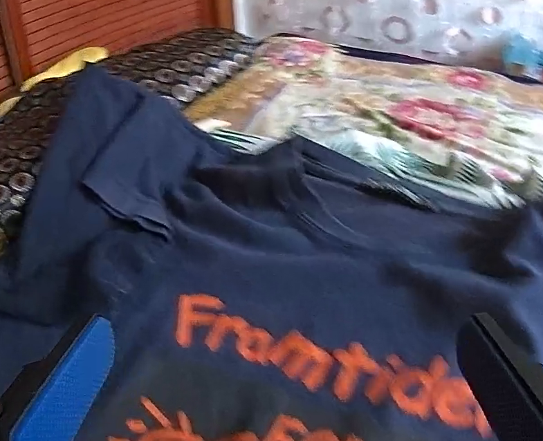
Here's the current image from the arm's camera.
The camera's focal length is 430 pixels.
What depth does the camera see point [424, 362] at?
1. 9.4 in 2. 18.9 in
1
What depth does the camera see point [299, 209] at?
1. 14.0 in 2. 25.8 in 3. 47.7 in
1
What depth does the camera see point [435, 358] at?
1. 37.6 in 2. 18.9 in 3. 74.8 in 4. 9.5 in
4
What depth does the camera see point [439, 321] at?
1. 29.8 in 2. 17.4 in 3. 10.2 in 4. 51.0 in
3
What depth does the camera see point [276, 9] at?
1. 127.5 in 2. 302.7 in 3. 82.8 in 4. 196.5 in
3
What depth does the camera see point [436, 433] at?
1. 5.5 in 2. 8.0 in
2
